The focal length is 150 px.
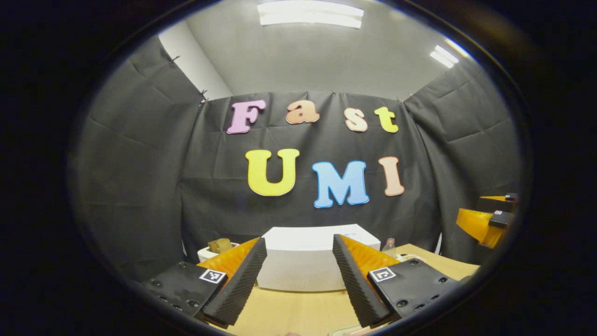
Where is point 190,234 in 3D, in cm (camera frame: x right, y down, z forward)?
(-73.8, 49.9, 72.4)

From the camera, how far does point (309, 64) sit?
1838 mm

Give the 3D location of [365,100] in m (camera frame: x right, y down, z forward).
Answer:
(0.629, -0.753, 1.164)

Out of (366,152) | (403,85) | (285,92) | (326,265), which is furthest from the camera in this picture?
(403,85)

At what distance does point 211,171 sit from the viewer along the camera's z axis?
34.42 inches

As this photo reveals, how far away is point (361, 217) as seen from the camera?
33.93 inches

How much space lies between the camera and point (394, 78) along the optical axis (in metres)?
1.640

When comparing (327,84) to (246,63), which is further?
(327,84)

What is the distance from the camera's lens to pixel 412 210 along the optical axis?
80.7cm

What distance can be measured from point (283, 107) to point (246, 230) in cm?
108.7

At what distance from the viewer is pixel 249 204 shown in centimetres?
86.3

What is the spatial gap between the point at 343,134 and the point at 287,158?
46.7cm

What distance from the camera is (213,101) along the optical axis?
1075mm

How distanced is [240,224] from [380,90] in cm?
297.4

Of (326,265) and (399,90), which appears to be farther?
(399,90)

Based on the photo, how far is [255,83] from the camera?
7.384 feet

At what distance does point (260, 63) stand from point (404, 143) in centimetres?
245.6

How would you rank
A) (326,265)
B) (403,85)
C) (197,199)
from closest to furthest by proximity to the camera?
(326,265)
(197,199)
(403,85)

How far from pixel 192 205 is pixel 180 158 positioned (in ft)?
1.247

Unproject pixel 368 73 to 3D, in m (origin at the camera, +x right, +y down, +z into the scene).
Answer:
(1.149, -1.837, 1.757)

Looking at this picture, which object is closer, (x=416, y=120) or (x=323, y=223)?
(x=323, y=223)

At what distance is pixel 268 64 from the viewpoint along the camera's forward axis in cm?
183.8

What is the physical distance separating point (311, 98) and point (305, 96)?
2.29 inches
